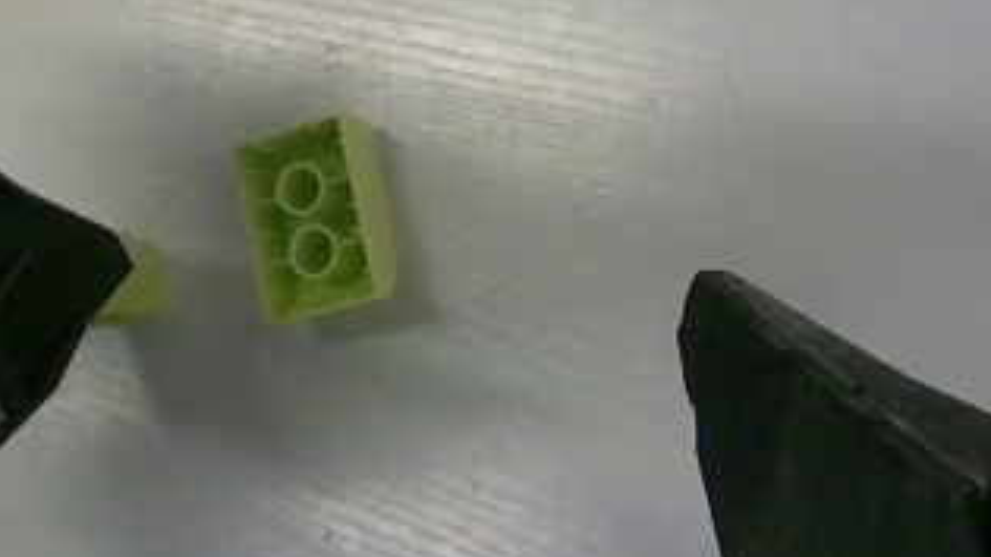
width (the small yellow-green studded plastic brick at 316,196) ... 1.4 inches
the small yellow-green studded plastic brick at 316,196 ↔ the smaller yellow-green lego at 139,297 distance ... 2.6 inches
distance from camera to the smaller yellow-green lego at 139,297 ... 13.6 inches
the small yellow-green studded plastic brick at 316,196 depth value ... 12.4 inches
